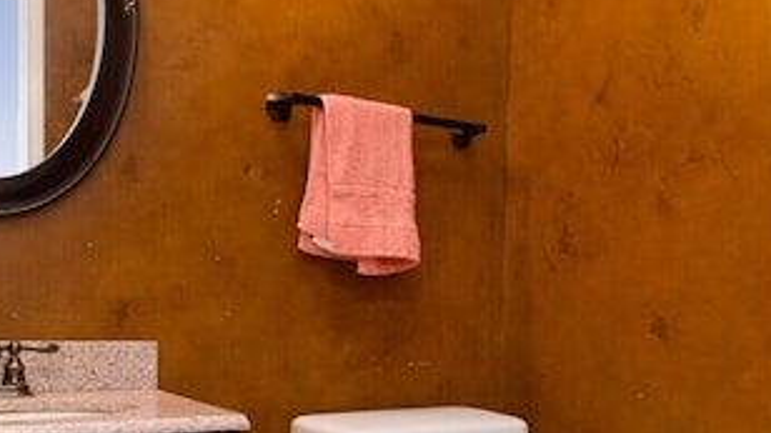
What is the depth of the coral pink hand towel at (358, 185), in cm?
181.7
